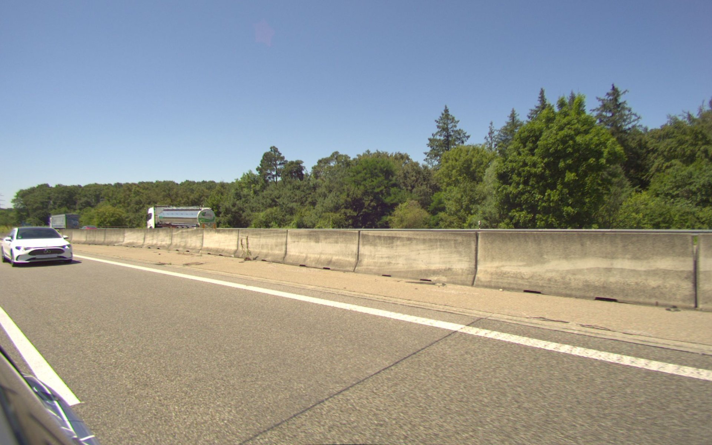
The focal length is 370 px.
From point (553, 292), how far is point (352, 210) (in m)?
40.9

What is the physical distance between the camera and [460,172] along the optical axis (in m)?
59.2

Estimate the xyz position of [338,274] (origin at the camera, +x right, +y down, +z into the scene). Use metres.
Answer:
(-0.35, 1.43, 10.31)

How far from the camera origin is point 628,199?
30.7 metres

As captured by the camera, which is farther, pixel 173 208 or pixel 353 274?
pixel 173 208

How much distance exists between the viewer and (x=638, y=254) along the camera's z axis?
618cm

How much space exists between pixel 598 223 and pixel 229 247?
25.6 m

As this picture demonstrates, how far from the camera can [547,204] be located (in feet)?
88.2

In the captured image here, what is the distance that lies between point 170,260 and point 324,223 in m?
29.9

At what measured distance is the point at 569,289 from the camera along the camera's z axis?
22.1 feet

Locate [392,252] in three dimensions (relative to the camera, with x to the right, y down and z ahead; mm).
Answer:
(1079, 797, 9602)

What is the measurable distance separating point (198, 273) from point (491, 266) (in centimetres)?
874

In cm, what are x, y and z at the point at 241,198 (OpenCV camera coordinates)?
(-2210, -450, 7504)

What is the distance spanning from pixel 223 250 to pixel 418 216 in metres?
24.7

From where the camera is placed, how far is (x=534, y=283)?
715cm

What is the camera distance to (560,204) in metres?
27.0

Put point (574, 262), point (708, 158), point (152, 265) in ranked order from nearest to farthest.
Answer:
point (574, 262)
point (152, 265)
point (708, 158)

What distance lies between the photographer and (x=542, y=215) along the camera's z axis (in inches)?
1082

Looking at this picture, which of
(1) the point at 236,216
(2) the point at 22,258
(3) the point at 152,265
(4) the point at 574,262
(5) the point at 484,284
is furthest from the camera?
(1) the point at 236,216

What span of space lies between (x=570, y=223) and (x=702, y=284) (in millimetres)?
23444

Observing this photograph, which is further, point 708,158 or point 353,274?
point 708,158

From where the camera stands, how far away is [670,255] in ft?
19.4

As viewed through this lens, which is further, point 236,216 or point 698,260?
point 236,216
